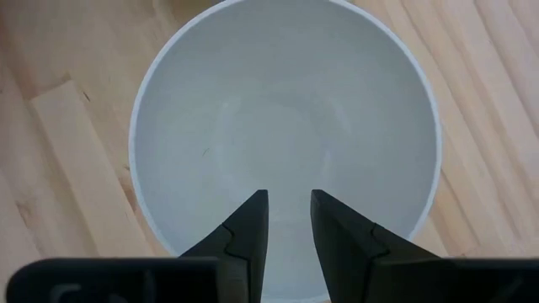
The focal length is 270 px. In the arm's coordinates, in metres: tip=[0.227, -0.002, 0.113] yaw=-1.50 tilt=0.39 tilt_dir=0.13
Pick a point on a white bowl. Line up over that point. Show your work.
White bowl: at (285, 105)
Spot straight below the gripper: (284, 179)
Error right in the image ≈ 0.000 m
Error up in the image ≈ 0.062 m
Image right, in the arm's axes = (cos(yaw), sin(yaw)) = (cos(-1.50), sin(-1.50)) = (0.071, -0.997)
Image up, in the arm's axes = (-sin(yaw), cos(yaw)) = (0.997, 0.071)
Move = error right × image right + error up × image up = 0.000 × (0.071, -0.997) + 0.062 × (0.997, 0.071) = (0.062, 0.004) m
Target = tip + move = (0.227, -0.002) + (0.062, 0.004) = (0.289, 0.002) m
Length of the move = √(0.062² + 0.004²) = 0.062 m
Lined up to begin with (within 0.02 m)? 0.062 ≥ 0.02, so no
